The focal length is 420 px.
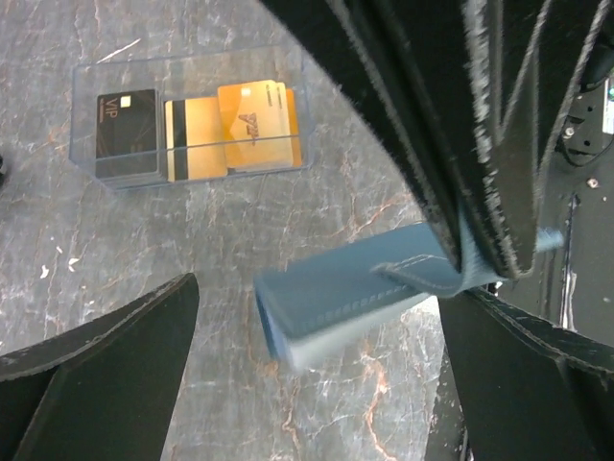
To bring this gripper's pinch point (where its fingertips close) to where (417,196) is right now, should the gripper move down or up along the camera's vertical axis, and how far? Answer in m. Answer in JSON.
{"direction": "up", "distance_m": 0.027}

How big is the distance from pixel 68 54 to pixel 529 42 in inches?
19.12

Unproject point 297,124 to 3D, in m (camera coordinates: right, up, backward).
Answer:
(-0.009, 0.105, -0.411)

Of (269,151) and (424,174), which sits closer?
(424,174)

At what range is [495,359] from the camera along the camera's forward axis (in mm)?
99

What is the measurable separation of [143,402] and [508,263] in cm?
9.6

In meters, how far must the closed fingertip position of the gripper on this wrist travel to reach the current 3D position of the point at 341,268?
0.014

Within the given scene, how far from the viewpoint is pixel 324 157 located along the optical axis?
0.401 m

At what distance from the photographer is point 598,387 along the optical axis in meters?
0.062

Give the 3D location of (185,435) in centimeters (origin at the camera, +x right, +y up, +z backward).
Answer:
(-9.5, -16.1, -32.7)

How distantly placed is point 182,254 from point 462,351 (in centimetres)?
29.6

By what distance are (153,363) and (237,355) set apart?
0.247 m

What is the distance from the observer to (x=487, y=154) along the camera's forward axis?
81 millimetres

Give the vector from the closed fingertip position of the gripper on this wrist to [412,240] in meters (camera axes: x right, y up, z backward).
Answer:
(0.040, 0.015, -0.022)

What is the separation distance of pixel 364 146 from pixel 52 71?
0.329m

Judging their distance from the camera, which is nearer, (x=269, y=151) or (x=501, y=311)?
(x=501, y=311)

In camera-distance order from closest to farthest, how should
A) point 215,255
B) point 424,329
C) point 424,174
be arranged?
1. point 424,174
2. point 424,329
3. point 215,255

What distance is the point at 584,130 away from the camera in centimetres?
39.6

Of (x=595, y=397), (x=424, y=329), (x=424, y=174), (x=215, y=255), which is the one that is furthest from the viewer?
(x=215, y=255)

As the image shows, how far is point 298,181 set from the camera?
39.3 cm

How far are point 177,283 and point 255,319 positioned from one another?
0.755 ft

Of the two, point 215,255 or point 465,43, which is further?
point 215,255

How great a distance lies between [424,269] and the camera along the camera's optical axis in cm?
14.1

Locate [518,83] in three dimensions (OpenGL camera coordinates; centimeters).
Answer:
(4.4, 3.1, -8.5)

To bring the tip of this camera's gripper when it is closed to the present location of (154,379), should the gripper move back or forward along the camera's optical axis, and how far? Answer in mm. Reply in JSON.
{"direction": "back", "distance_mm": 38}

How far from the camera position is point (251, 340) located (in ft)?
1.145

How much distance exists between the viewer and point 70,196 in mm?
391
